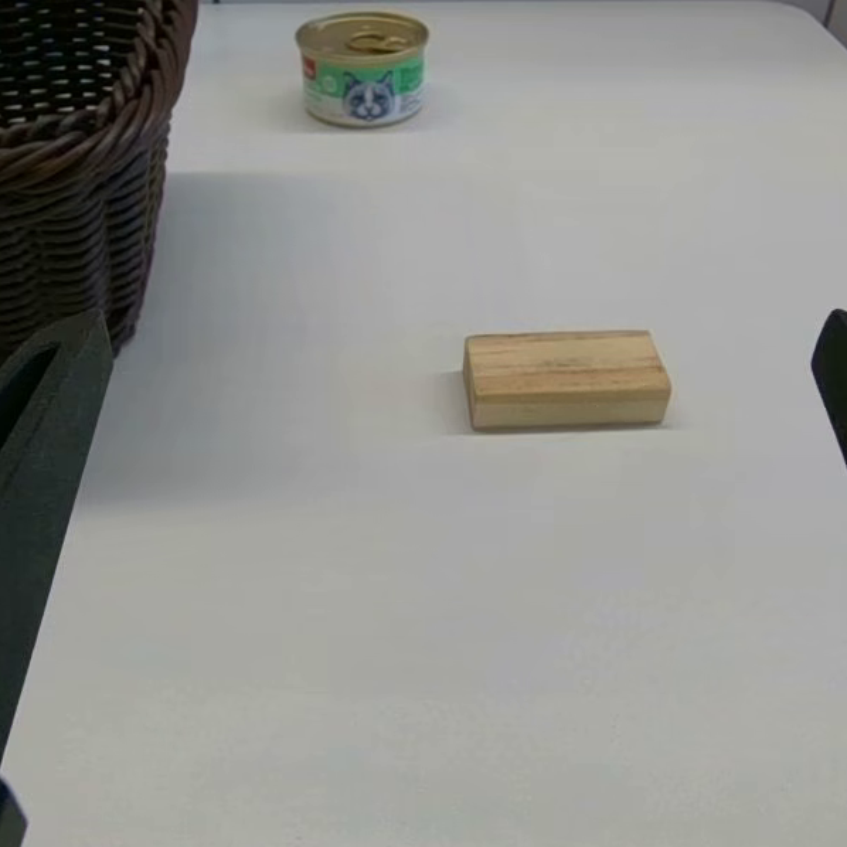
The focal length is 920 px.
At full length, the wooden block measures close to 7.3 centimeters.
The breadth of the wooden block is about 3.6 centimeters.
The camera is separated from the wooden block by 33.1 centimeters.
